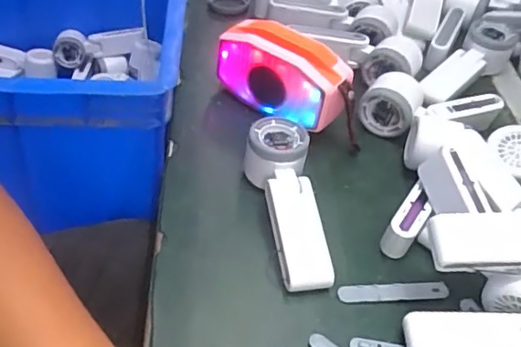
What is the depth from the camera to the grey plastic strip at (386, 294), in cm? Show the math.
Edge pixels: (337, 295), (448, 289)
Physical span parallel to the image plane ≈ 9.6 cm
Apparent span = √((448 − 337)² + (295 − 289)²) = 111 px
Focal length ≈ 550 px
Depth = focal length × physical span / apparent span = 550 × 9.6 / 111 = 47.6 cm
